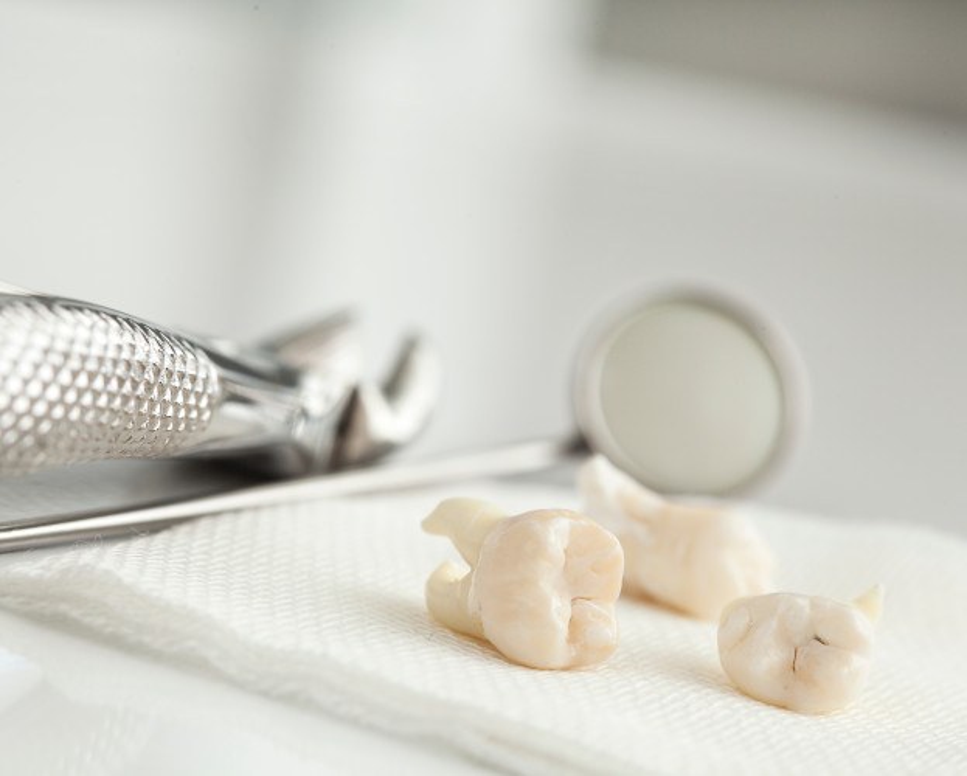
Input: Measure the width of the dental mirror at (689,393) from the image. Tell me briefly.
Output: Around 24 mm, I'd say.
